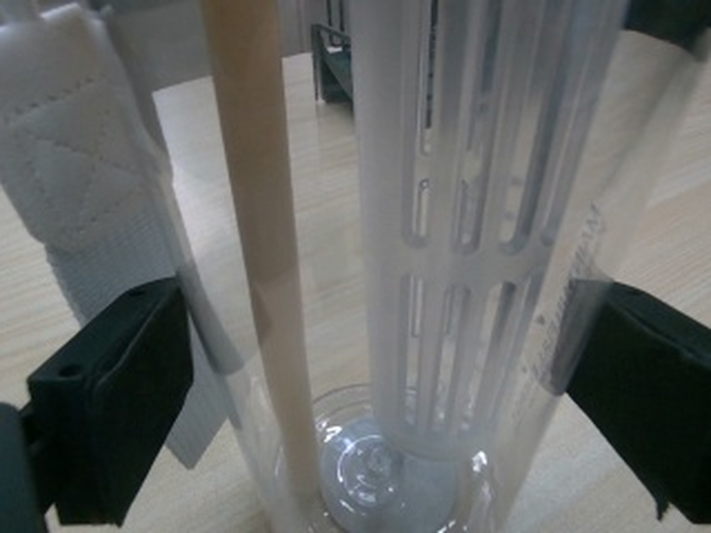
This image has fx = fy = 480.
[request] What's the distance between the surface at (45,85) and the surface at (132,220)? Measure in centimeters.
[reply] approx 2.9 cm
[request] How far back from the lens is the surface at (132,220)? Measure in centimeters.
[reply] Depth: 9.2 cm.
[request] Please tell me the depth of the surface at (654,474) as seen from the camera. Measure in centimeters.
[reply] Maybe 7.5 cm.
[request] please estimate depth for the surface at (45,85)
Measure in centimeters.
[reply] About 7.0 cm from the camera.
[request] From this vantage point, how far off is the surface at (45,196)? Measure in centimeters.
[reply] About 7.6 cm.
